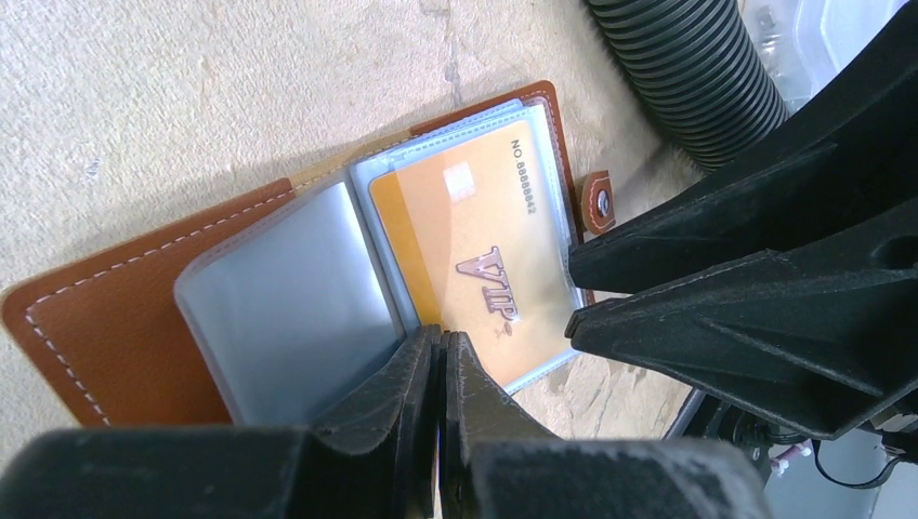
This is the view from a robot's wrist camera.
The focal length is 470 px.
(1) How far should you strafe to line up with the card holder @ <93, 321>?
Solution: left 7.2 cm
